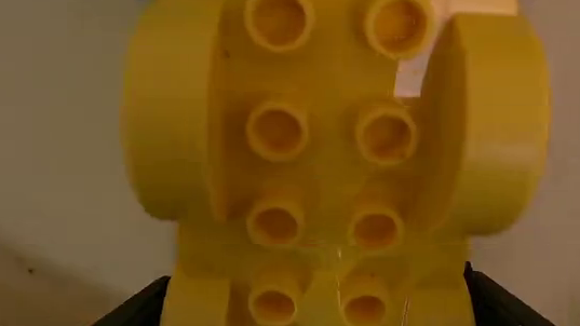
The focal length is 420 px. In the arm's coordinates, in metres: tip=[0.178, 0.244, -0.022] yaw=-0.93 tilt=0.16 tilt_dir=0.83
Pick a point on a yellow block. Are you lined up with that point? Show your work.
Yellow block: at (336, 119)
Going straight down, the gripper lands at: (320, 297)
Error right in the image ≈ 0.003 m
Error up in the image ≈ 0.045 m
Image right, in the arm's axes = (cos(yaw), sin(yaw)) = (cos(-0.93), sin(-0.93)) = (0.598, -0.802)
Image up, in the arm's axes = (-sin(yaw), cos(yaw)) = (0.802, 0.598)
Move = error right · image right + error up · image up = 0.003 · (0.598, -0.802) + 0.045 · (0.802, 0.598) = (0.038, 0.025) m
Goal = tip + move = (0.178, 0.244) + (0.038, 0.025) = (0.216, 0.269) m
Distance to move = √(0.038² + 0.025²) = 0.045 m
Lined up (within 0.02 m)? 0.045 ≥ 0.02, so no
